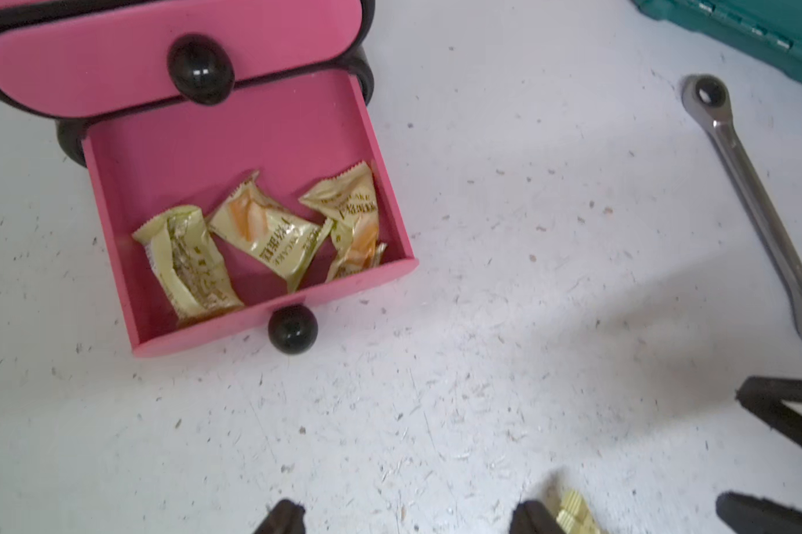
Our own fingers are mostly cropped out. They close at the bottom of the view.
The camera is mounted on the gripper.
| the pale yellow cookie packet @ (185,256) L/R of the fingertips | left |
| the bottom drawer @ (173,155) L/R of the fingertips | left |
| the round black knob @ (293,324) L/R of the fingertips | left |
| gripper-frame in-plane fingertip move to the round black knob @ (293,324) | left: 71mm; down: 32mm |
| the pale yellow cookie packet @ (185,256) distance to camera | 230mm |
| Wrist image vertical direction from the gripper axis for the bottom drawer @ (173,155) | up |
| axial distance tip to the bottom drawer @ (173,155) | 224mm |
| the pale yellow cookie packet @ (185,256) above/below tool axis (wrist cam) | up: 6mm |
